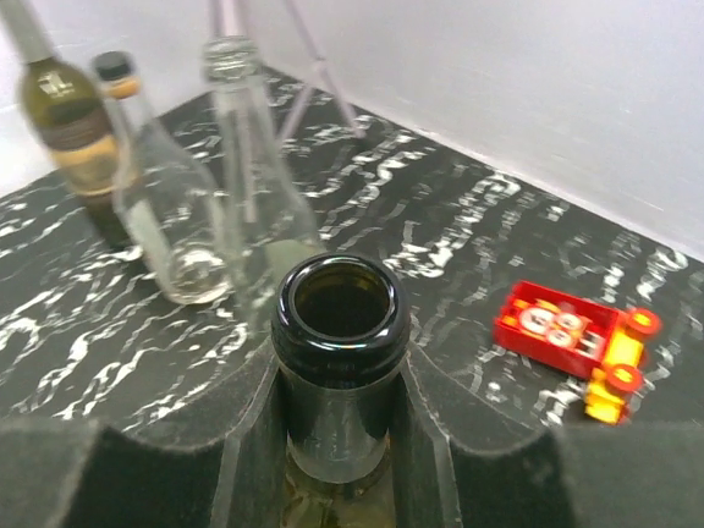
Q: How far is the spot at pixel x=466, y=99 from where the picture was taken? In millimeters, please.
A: 643 millimeters
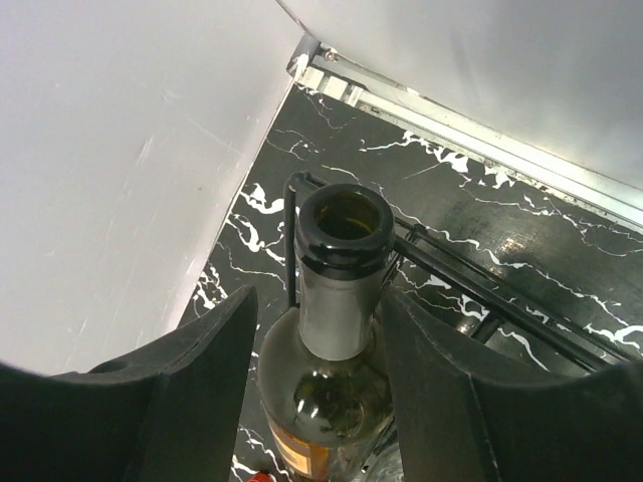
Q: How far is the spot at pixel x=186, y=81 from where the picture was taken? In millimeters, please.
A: 312 millimeters
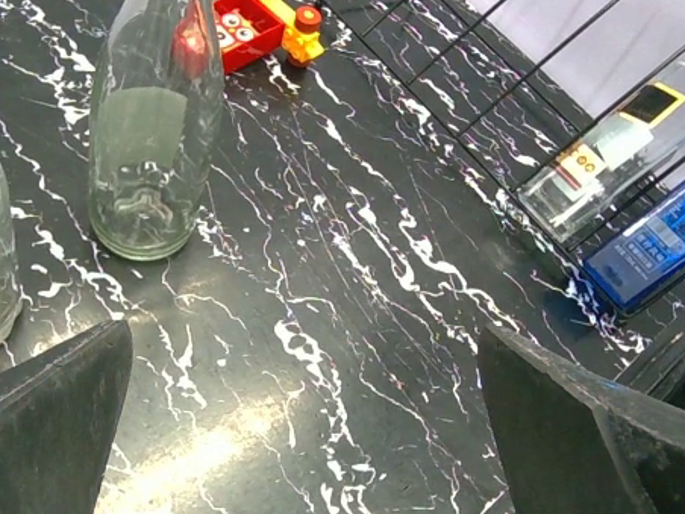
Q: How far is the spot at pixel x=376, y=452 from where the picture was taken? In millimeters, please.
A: 433 millimeters
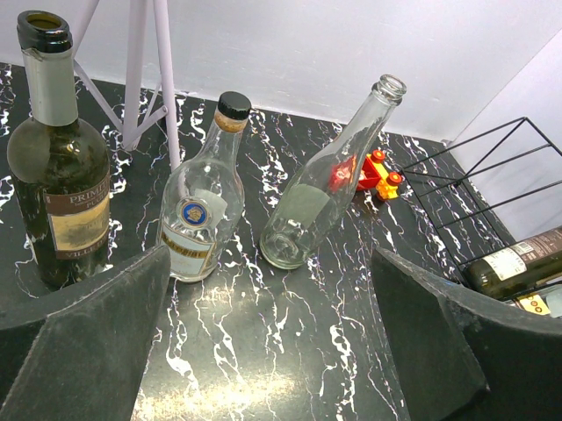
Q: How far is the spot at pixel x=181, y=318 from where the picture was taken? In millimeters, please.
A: 417 millimeters
